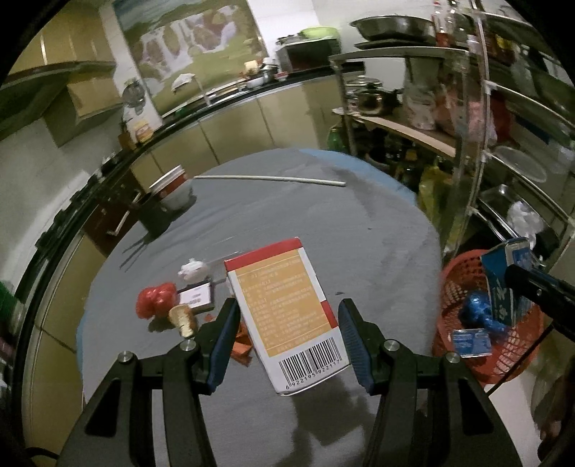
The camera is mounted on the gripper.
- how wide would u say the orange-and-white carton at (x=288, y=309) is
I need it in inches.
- 1.8 in or so.
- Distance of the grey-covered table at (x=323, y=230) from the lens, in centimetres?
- 36.5 cm from the camera.
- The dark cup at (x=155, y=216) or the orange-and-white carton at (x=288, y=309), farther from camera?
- The dark cup is more distant.
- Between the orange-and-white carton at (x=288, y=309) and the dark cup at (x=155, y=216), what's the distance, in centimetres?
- Around 54.0 cm, point to point.
